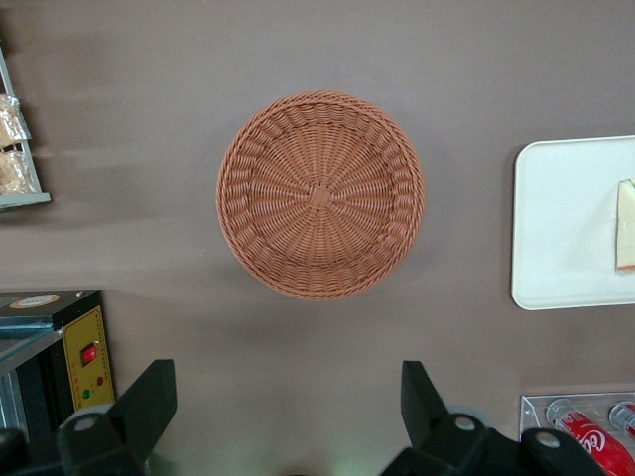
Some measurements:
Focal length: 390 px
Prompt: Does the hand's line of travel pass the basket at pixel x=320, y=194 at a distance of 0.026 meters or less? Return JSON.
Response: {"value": false}

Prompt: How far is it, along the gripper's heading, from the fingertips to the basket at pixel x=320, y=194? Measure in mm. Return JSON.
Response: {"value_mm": 433}

